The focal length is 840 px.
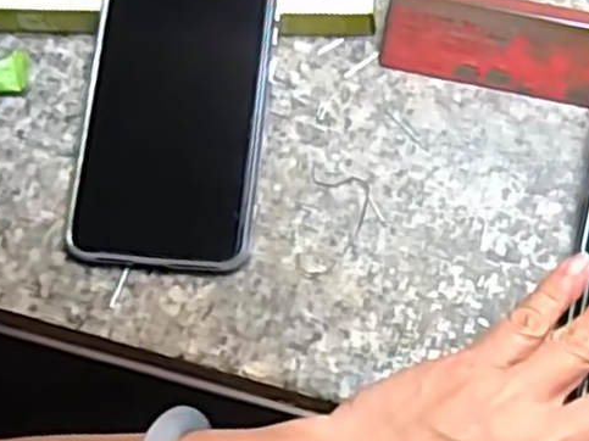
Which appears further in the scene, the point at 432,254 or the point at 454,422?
the point at 432,254

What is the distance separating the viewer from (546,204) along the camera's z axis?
352mm

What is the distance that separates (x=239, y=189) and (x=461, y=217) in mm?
94

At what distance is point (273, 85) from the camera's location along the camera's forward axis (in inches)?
15.12

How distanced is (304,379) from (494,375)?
3.04 inches

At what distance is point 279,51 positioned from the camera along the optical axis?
1.275 ft

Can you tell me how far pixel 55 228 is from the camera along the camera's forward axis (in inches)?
14.55

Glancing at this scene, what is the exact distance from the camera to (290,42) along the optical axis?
39.0 centimetres

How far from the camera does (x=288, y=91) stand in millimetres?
383

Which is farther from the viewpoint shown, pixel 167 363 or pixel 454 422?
pixel 167 363

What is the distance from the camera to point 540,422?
0.292m

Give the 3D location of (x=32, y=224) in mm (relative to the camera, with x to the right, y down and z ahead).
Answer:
(-109, 1, 370)

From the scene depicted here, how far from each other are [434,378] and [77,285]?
0.152m

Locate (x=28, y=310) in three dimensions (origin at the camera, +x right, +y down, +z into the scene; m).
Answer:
(-0.106, 0.035, 0.357)

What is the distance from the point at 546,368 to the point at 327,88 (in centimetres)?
15.9

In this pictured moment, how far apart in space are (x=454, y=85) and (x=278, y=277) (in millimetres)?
118

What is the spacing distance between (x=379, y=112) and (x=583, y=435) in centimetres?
16.2

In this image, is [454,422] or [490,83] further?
[490,83]

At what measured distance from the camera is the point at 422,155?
14.39 inches

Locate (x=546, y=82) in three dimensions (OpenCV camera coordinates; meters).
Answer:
(0.114, -0.062, 0.364)

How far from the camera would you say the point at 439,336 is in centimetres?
33.8
